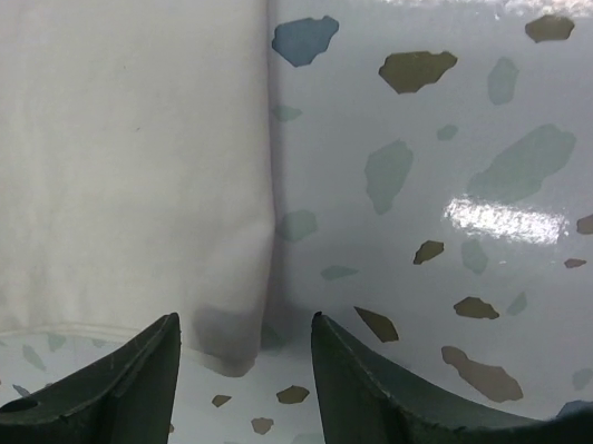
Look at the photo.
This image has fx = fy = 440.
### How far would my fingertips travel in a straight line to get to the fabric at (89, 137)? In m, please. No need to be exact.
0.09

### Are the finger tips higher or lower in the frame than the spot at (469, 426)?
higher

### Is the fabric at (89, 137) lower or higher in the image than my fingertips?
higher

